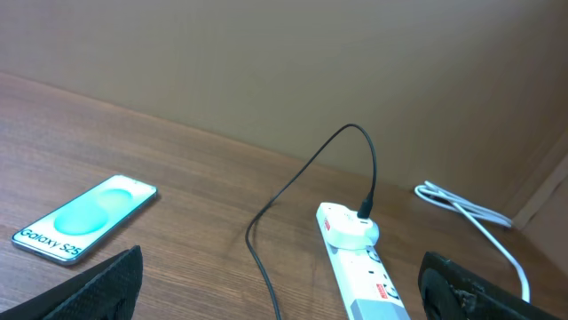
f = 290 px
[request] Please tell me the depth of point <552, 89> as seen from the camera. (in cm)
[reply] roughly 55.8 centimetres
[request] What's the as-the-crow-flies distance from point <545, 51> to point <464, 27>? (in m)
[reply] roughly 0.160 metres
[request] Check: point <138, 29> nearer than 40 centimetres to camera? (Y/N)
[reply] N
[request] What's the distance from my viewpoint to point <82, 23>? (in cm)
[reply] roughly 57.2 centimetres
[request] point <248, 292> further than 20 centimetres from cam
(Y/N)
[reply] Y
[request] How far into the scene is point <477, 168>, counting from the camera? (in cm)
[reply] roughly 63.6 centimetres
